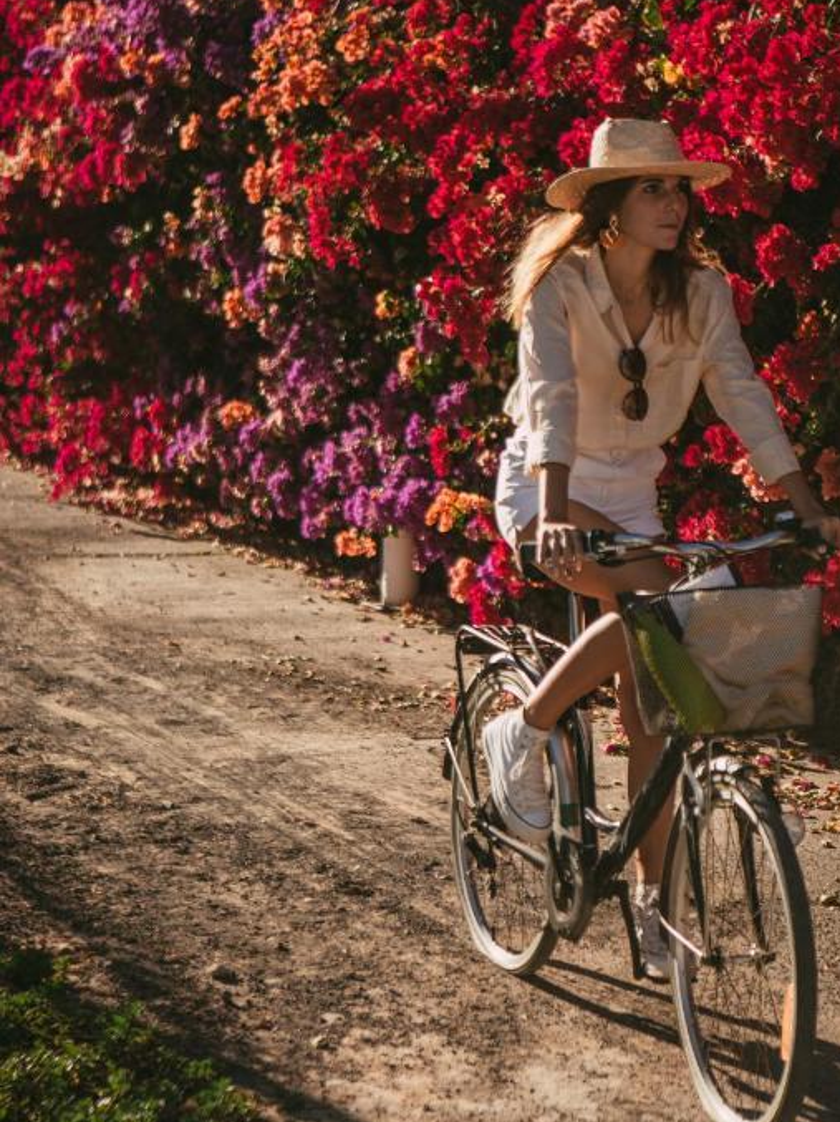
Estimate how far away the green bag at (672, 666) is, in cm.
694.5
